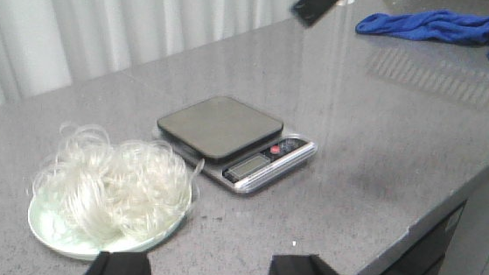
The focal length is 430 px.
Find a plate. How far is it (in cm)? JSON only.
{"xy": [46, 223], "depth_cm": 47.9}
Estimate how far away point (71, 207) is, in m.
0.43
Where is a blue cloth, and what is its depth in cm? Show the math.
Location: (443, 25)
Opposite edges: (422, 40), (424, 12)
Span in pixels = sqrt((424 - 422)^2 + (40 - 12)^2) = 28 px
True span: about 6.1 cm
Distance = focal length * true span / span in pixels = 430 * 6.1 / 28 = 93.7 cm
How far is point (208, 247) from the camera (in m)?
0.45
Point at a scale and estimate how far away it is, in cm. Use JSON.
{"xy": [247, 148], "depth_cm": 55.3}
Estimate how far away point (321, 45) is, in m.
0.94
